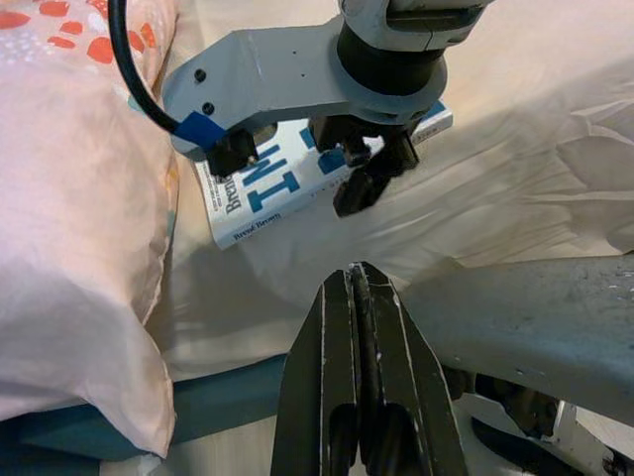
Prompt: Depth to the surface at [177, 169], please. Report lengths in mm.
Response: 374 millimetres.

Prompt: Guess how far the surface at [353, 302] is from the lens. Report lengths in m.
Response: 0.088 metres.

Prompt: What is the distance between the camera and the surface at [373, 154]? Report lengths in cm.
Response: 25.3 centimetres.

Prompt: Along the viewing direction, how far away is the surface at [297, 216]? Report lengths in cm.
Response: 32.0 centimetres.

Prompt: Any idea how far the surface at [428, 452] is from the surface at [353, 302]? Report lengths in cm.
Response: 3.4 centimetres.

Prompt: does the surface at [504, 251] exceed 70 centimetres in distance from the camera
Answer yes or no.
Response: No.

